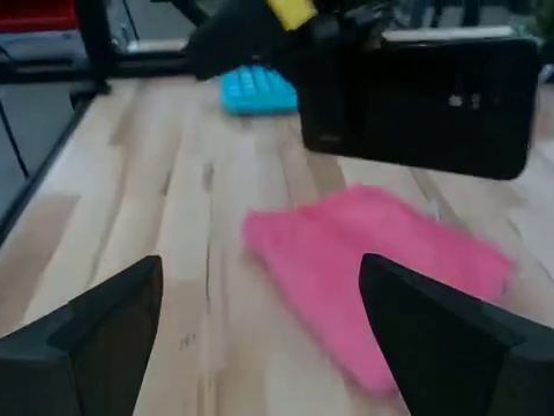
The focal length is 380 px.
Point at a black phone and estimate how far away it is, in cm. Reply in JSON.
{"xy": [421, 104], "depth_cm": 22.1}
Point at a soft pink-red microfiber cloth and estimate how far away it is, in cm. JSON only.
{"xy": [311, 242], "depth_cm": 30.6}
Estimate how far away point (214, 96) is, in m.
0.560
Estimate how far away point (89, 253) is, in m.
0.326
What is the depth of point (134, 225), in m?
0.351
